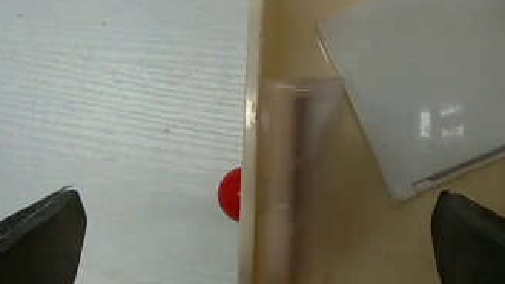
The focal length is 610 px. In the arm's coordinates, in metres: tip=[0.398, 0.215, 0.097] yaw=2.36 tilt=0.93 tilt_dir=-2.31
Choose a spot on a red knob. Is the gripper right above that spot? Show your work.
Red knob: at (226, 200)
Going straight down, the gripper lands at: (265, 195)
Offset right in the image ~ -0.014 m
Offset up in the image ~ -0.001 m
Image right, in the arm's axes = (cos(yaw), sin(yaw)) = (cos(2.36), sin(2.36)) = (-0.710, 0.704)
Image up, in the arm's axes = (-sin(yaw), cos(yaw)) = (-0.704, -0.710)
Move = offset right * image right + offset up * image up = -0.014 * (-0.710, 0.704) + (-0.001) * (-0.704, -0.710) = (0.011, -0.009) m
New position = tip + move = (0.398, 0.215) + (0.011, -0.009) = (0.409, 0.206) m
Distance to move = sqrt(0.011**2 + (-0.009)**2) = 0.014 m
Lined up (within 0.02 m)? 0.014 < 0.02, so yes
